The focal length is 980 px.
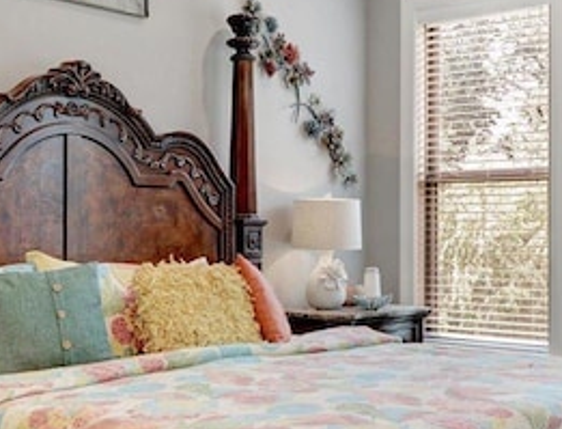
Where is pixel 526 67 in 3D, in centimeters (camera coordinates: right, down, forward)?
(126, -75, 497)

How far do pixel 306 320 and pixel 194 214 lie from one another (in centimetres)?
71

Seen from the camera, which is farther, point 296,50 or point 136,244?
point 296,50

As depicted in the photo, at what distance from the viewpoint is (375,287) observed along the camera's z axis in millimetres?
4910

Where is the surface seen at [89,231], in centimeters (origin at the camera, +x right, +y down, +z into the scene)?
(-77, 7, 397)

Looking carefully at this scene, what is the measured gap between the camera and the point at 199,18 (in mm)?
4611

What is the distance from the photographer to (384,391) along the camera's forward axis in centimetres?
268

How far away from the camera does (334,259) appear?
4921 mm

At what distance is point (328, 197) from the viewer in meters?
5.16

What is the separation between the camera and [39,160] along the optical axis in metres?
3.83

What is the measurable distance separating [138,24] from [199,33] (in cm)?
36

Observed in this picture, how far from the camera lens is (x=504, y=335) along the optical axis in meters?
4.99

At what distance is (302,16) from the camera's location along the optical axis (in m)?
5.16

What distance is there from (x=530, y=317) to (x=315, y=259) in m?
1.15

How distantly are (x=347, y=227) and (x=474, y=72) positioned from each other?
3.81 ft

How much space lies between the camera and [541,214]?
4896 mm

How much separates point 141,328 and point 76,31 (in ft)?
4.61

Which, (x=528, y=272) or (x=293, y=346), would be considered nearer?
(x=293, y=346)

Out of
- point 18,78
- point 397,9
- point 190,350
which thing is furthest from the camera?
point 397,9

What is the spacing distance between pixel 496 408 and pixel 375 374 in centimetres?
65

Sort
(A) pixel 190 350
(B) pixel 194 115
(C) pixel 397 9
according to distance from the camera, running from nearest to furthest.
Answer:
(A) pixel 190 350
(B) pixel 194 115
(C) pixel 397 9

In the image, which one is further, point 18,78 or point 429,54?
point 429,54

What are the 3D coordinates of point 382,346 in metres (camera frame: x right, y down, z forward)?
(0.39, 0.51, 3.78)
